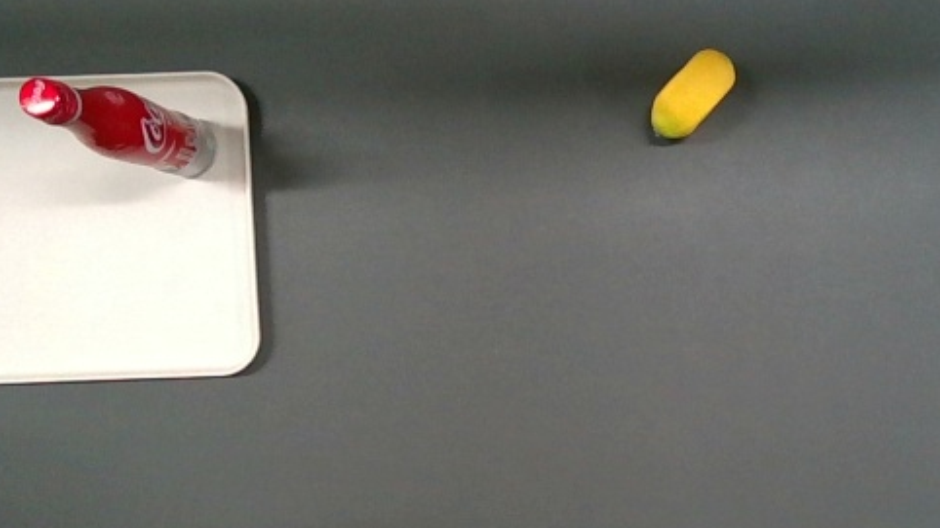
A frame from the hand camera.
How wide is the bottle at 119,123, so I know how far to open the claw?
49 mm.
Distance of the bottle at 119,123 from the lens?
528 mm.
